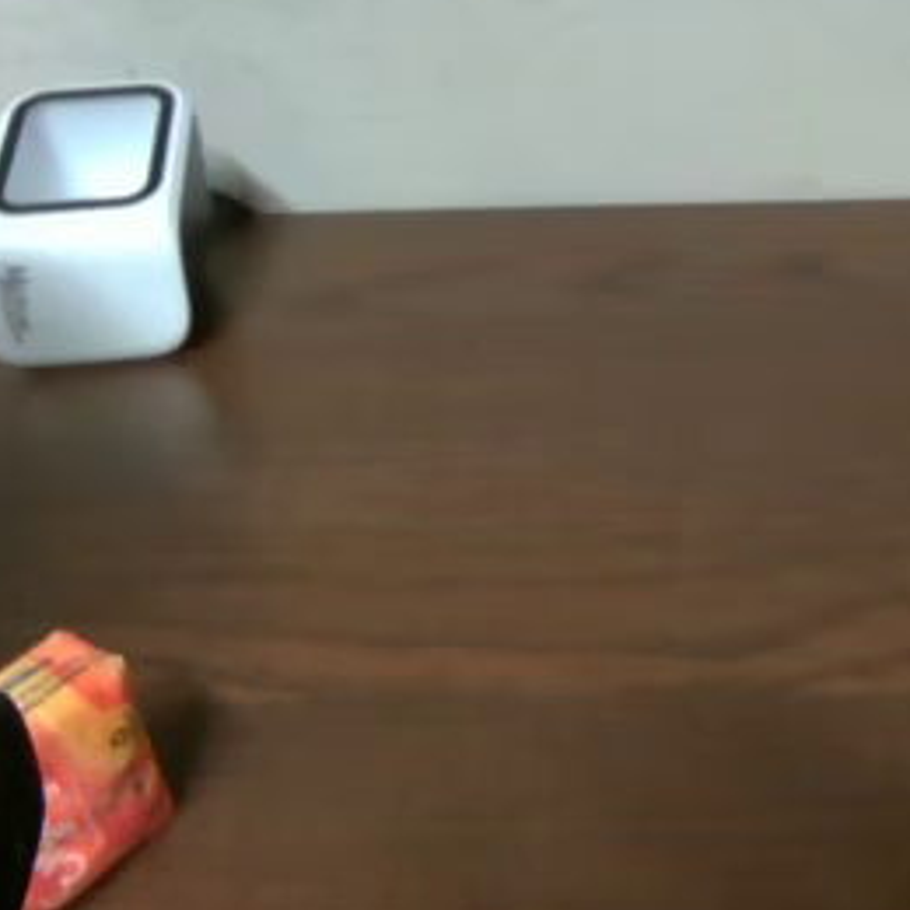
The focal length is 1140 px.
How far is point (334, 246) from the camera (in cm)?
56.9
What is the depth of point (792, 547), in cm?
36.5
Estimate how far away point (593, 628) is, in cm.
33.6
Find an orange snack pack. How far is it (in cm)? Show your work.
Pixel: (64, 680)
Edge pixels: (61, 631), (95, 880)
Apparent span = sqrt((95 - 61)^2 + (880 - 631)^2) = 251 px
Actual span: about 5.8 cm
Distance from the camera = focal length * actual span / apparent span = 1140 * 5.8 / 251 = 26.3 cm
